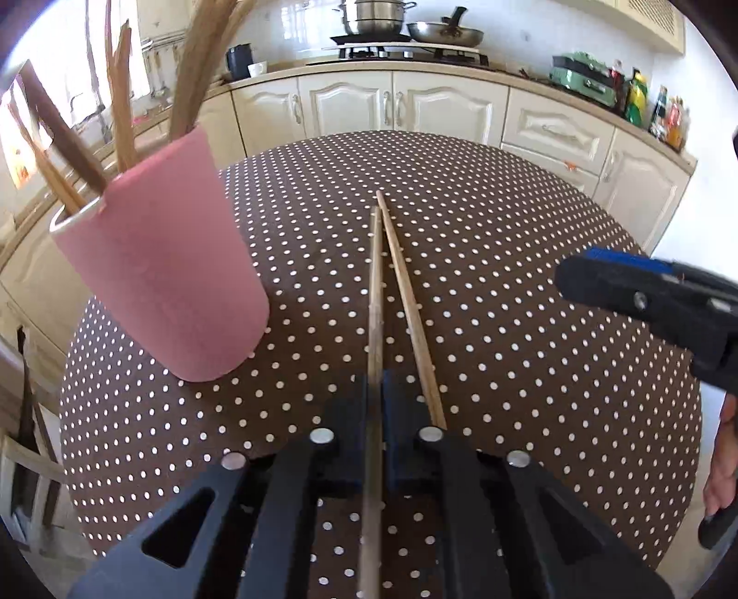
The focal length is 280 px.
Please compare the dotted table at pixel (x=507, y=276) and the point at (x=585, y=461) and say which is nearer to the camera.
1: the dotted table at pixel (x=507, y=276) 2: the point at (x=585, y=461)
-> 2: the point at (x=585, y=461)
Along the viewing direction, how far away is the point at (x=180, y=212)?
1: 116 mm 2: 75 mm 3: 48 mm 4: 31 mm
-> 2: 75 mm
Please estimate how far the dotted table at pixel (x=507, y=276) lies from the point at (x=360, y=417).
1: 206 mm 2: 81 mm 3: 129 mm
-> 3: 129 mm
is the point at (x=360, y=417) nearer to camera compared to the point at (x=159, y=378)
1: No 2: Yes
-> 2: Yes
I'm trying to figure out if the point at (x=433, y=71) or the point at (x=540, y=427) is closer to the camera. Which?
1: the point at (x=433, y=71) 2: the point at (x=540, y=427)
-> 2: the point at (x=540, y=427)
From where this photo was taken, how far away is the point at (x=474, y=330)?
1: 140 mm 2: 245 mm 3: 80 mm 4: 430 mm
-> 1: 140 mm
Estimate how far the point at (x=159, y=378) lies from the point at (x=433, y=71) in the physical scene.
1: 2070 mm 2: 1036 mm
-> 2: 1036 mm
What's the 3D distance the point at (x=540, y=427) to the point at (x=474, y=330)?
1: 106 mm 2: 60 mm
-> 2: 60 mm
